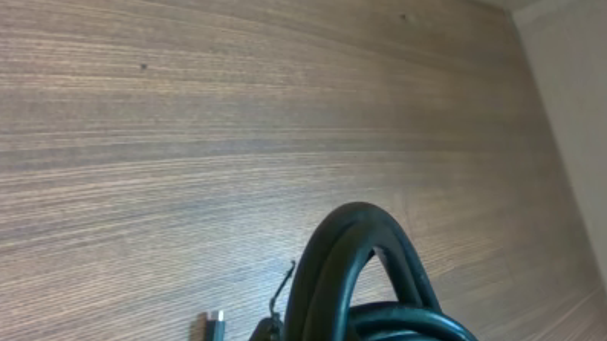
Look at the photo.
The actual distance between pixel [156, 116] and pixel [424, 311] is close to 29.8 cm.
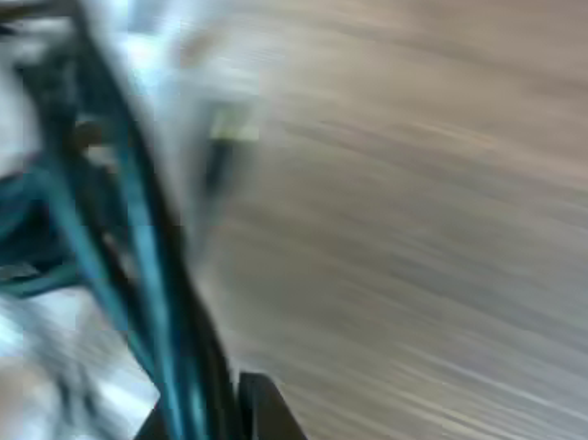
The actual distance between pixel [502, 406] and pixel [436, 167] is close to 14.1 cm.
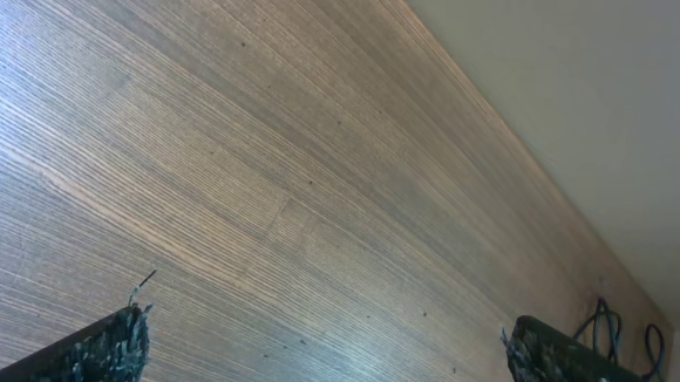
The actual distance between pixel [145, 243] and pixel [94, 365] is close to 23.7 cm.
